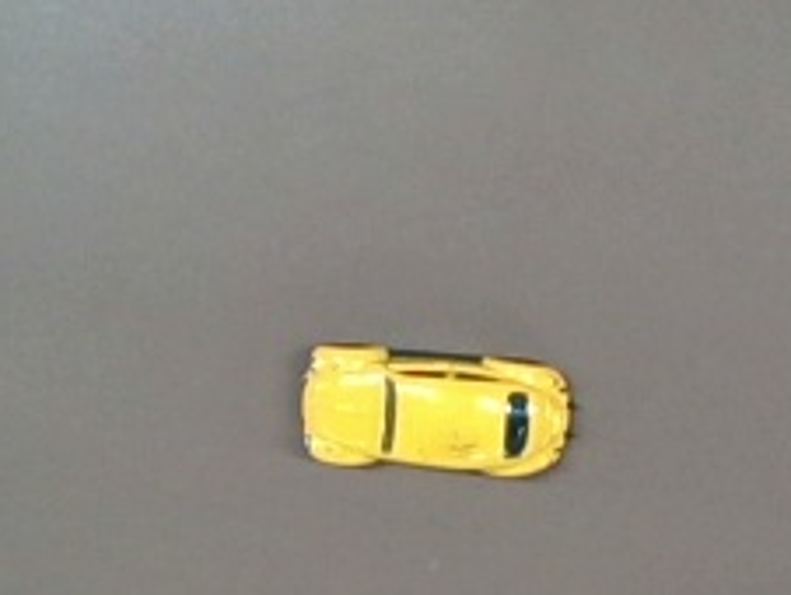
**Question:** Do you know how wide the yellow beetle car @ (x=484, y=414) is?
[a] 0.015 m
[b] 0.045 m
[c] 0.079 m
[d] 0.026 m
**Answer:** b

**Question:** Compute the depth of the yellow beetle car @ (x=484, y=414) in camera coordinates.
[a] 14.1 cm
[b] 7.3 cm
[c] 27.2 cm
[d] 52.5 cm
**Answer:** d

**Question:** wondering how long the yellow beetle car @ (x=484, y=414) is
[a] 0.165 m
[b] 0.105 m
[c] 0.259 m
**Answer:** b

